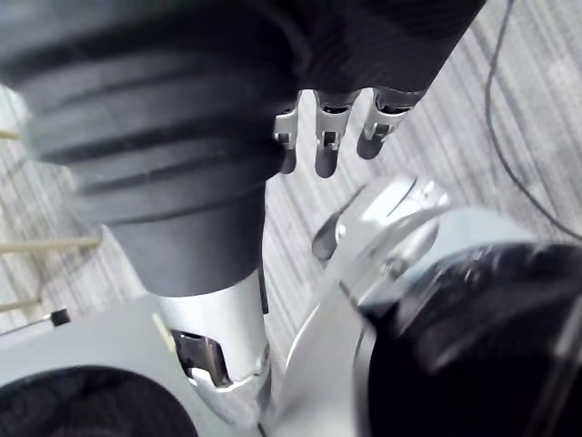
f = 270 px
Depth to the spot at pixel (375,171), please. (in millimetres)
approx. 539 mm
What's the range from the camera to the spot at pixel (418,286) in millimetres?
approx. 124 mm
closer one? the spot at pixel (25,286) / the spot at pixel (460,334)
the spot at pixel (460,334)
In this photo, does the spot at pixel (293,222) lie less than 400 mm from the point the shot was taken from?
no
Depth reading at the spot at pixel (381,303) in millimetres?
approx. 128 mm
How far does the spot at pixel (575,74) lie from the point of view of this shot in millimetres?
approx. 417 mm
How far is the spot at pixel (575,74) located from the spot at pixel (375,171) in millimetres?
approx. 330 mm
